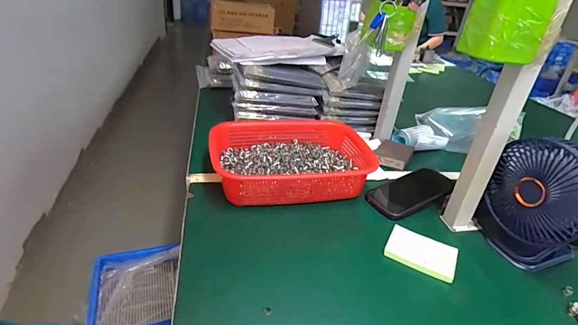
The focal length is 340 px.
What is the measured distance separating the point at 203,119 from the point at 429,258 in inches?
33.28

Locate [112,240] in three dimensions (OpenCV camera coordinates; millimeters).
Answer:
(-1028, 453, 1974)

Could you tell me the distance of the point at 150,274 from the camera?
112.1 centimetres

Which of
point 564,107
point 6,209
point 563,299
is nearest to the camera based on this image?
point 563,299

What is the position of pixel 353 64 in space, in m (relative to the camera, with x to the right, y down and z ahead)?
(0.143, -0.219, 0.757)

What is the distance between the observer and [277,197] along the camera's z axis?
561mm

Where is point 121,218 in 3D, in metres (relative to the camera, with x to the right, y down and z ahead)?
(-1.024, 0.343, 2.063)

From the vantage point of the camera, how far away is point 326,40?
0.945 metres

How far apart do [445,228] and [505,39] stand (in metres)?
0.317

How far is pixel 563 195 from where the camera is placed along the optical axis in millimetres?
465

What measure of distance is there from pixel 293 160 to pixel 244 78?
0.784 feet

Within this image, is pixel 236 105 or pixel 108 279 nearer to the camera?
pixel 236 105

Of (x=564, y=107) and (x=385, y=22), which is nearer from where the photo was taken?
(x=385, y=22)

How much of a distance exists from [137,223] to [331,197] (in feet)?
6.027

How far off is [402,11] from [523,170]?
13.95 inches

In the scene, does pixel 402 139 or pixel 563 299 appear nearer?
pixel 563 299

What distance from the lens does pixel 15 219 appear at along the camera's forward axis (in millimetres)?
1112

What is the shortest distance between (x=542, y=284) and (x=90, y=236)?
2085mm

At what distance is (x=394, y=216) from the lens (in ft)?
1.884

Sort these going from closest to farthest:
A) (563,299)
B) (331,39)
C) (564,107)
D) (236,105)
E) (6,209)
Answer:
1. (563,299)
2. (236,105)
3. (331,39)
4. (6,209)
5. (564,107)

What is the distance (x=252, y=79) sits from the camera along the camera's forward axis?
29.41 inches

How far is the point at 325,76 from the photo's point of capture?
0.825 meters

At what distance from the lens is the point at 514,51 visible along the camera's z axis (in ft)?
1.314
